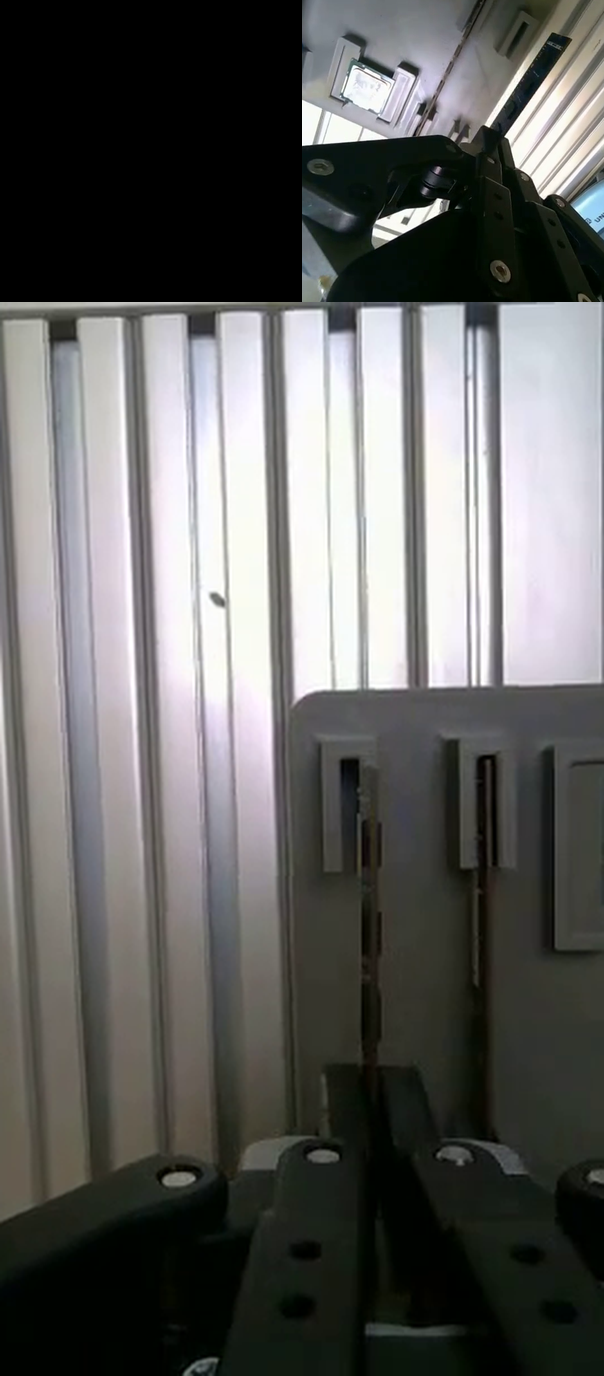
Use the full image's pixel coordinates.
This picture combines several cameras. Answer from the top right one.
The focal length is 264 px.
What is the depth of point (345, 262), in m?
0.062
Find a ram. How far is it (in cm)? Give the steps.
Position in the image: (528, 86)
Edges: (497, 130), (562, 35)
Span in pixels = √((562 - 497)² + (130 - 35)²) = 115 px
Actual span ≈ 6.0 cm
Depth = focal length × actual span / span in pixels = 264 × 6.0 / 115 = 13.8 cm
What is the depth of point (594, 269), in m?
0.092
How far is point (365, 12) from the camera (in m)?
0.206
